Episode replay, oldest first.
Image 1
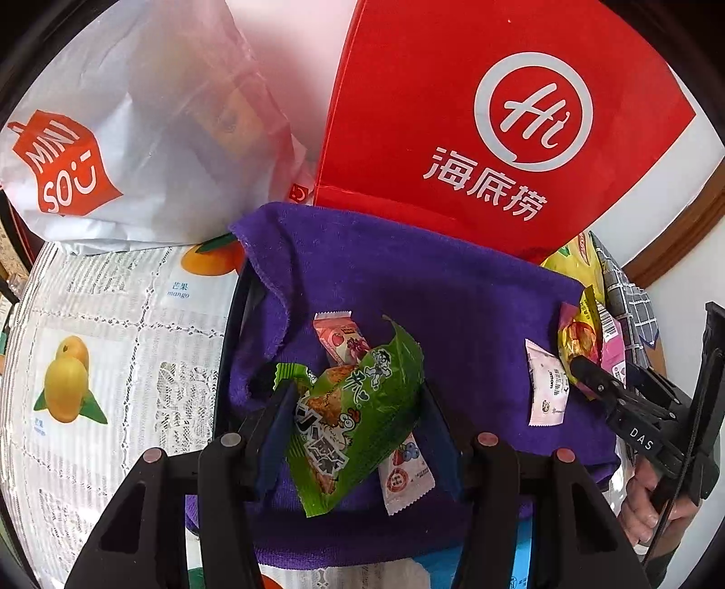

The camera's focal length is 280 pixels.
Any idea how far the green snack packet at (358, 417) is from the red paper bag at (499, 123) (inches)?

The distance is about 6.7 in.

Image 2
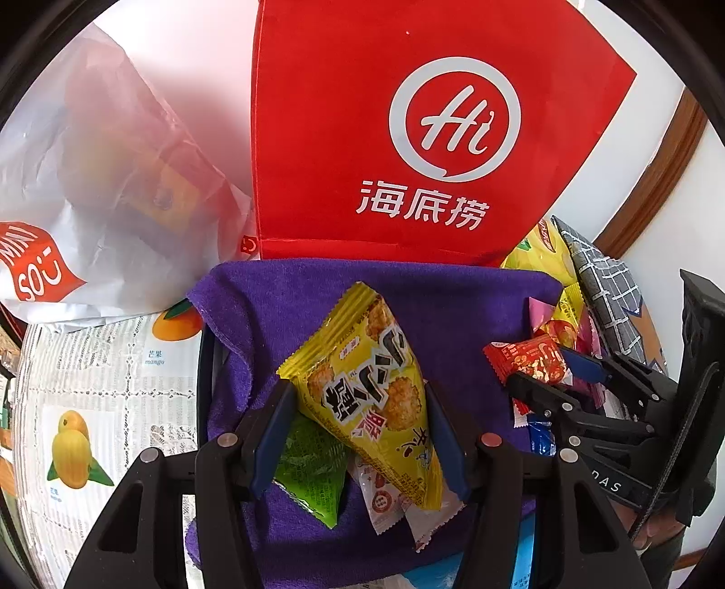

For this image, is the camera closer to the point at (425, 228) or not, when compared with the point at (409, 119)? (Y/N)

N.

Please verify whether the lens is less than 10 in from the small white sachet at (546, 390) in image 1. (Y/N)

Y.

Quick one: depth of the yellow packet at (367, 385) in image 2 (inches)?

Estimated at 4.1 in.

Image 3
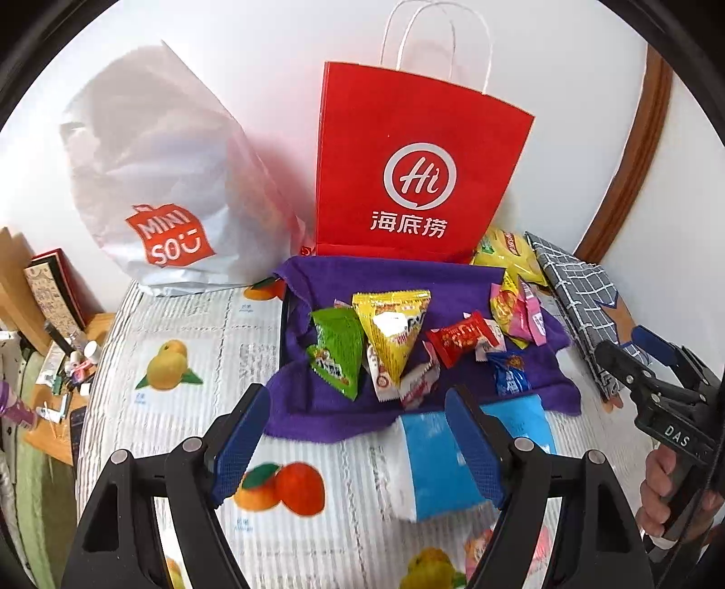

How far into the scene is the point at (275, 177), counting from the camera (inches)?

Estimated at 14.3 in.

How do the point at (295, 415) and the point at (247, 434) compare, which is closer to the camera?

The point at (247, 434) is nearer.

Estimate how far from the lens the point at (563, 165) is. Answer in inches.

Estimated at 14.9 in.

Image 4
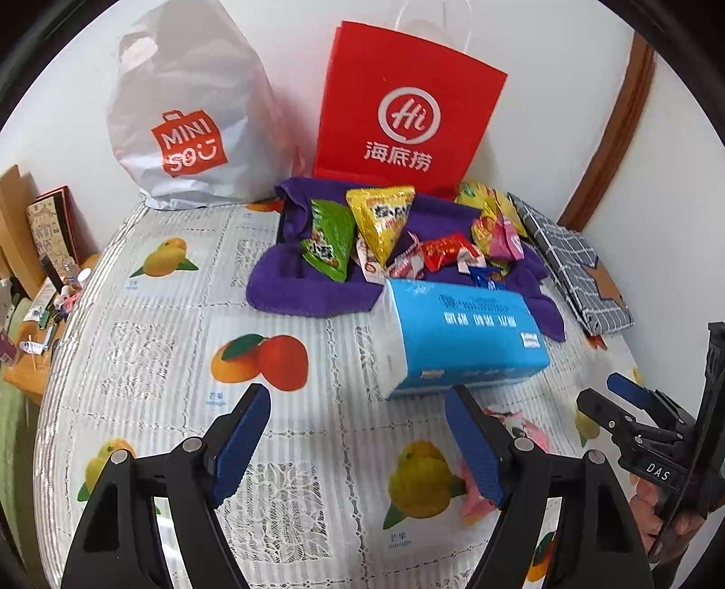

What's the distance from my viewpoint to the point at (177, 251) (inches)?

Somewhere near 10.7 in.

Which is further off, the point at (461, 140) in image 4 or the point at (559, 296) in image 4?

The point at (559, 296) in image 4, I'd say.

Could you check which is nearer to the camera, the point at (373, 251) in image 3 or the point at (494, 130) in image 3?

The point at (494, 130) in image 3 is the nearer one.

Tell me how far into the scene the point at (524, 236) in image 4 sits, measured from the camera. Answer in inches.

Around 18.7 in.

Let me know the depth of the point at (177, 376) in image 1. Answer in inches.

5.5 in or so.

